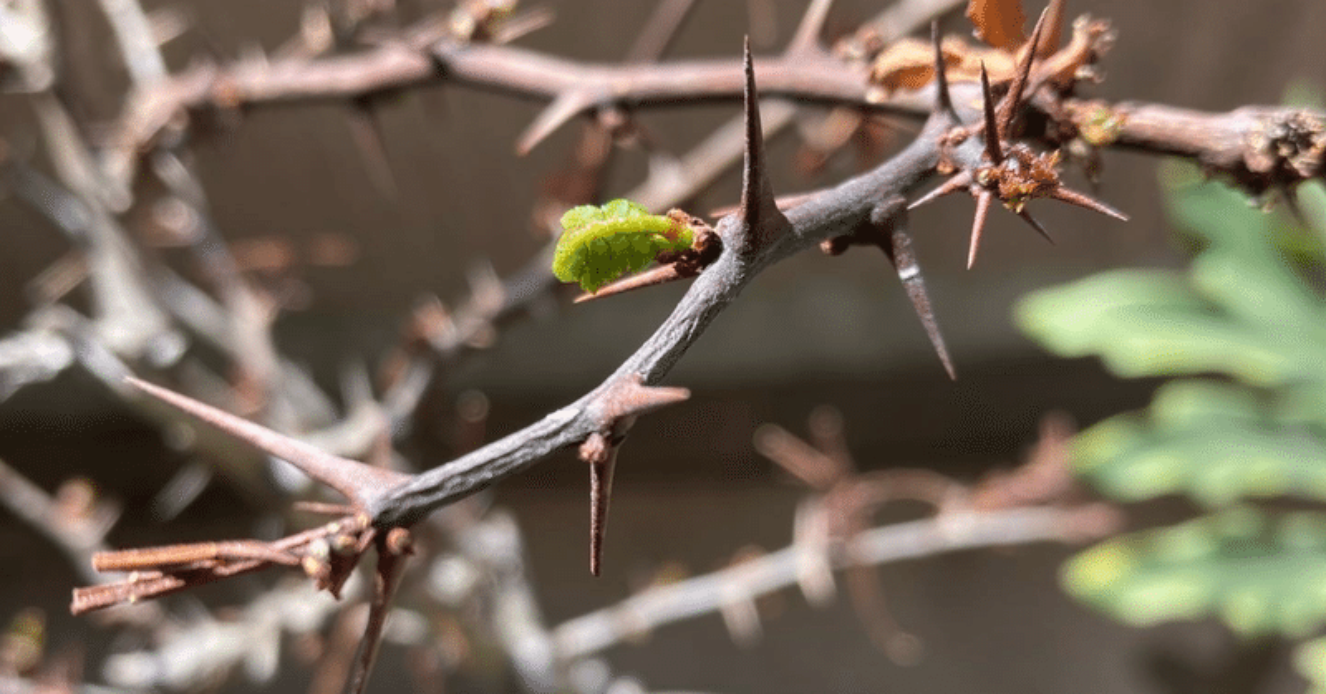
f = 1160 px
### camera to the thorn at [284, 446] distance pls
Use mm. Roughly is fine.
Roughly 89 millimetres

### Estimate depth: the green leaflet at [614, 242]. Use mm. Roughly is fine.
Roughly 77 millimetres

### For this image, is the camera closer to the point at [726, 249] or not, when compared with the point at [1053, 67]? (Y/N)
Y

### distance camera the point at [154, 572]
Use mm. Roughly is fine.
Roughly 82 millimetres

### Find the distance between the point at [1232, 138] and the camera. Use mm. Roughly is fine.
Roughly 103 millimetres

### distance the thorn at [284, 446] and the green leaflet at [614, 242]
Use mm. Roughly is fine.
Roughly 32 millimetres

